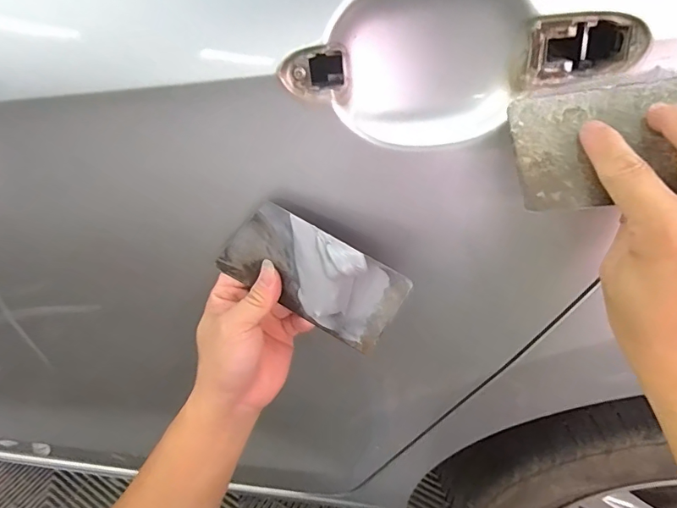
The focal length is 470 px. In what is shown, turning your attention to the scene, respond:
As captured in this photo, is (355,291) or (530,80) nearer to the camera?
(530,80)

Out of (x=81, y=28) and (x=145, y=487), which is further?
(x=81, y=28)

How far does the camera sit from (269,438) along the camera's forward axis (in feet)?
1.70

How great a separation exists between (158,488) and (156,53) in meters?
1.03

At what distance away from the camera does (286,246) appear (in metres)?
0.33

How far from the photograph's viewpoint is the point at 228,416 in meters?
0.34

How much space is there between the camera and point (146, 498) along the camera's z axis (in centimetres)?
33.0

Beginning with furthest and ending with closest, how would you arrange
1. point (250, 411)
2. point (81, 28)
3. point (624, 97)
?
1. point (81, 28)
2. point (250, 411)
3. point (624, 97)

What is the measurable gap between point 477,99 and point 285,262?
0.16 m

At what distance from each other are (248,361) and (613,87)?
0.28 m

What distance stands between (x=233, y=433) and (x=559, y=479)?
1.153ft

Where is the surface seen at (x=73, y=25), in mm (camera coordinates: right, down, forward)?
(-477, -410, 849)

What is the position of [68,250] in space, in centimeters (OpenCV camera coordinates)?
(-56.9, -0.8, 99.5)

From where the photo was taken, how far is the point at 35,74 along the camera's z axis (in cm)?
81.5

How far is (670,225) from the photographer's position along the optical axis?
0.626ft

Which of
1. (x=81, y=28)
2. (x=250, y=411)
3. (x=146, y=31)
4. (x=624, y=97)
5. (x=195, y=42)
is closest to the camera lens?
(x=624, y=97)

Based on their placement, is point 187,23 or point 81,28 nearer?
point 81,28

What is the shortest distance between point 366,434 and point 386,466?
0.235 feet

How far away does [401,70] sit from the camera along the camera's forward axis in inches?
10.94

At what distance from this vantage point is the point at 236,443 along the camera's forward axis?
35.4 centimetres

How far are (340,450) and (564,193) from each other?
1.286 ft

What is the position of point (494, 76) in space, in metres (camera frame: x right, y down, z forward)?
(0.089, -0.101, 0.270)

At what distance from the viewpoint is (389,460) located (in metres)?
0.51
